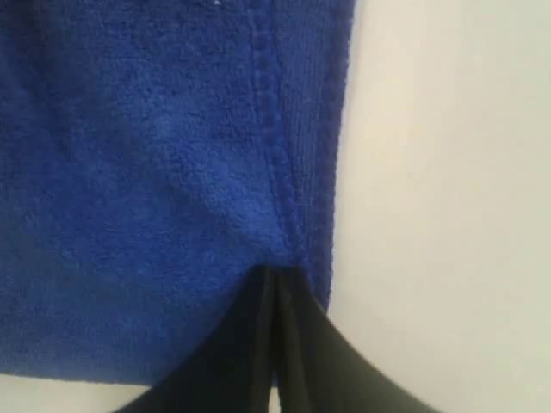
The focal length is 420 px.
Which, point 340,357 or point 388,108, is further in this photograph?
point 388,108

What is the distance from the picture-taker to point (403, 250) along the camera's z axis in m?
0.115

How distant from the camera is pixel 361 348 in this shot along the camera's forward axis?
12.4 cm

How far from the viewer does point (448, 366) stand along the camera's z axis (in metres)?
0.123

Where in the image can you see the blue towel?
(128,172)

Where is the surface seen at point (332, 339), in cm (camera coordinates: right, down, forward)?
(1.1, 2.9, 8.1)

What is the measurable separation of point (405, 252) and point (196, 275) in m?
0.057

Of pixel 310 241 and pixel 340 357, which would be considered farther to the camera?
pixel 310 241

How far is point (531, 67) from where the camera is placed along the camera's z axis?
0.102 metres

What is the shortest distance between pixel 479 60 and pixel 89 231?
10.9 centimetres

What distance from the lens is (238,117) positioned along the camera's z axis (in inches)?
4.29

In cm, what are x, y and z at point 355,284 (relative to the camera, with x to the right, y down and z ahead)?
(2.2, 2.6, 11.8)

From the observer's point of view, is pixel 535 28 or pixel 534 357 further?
pixel 534 357

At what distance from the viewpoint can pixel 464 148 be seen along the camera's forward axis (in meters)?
0.107

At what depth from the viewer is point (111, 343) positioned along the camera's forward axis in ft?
0.400

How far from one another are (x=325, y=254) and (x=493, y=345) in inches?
2.15

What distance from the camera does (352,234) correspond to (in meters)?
0.115

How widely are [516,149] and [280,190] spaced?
0.196ft
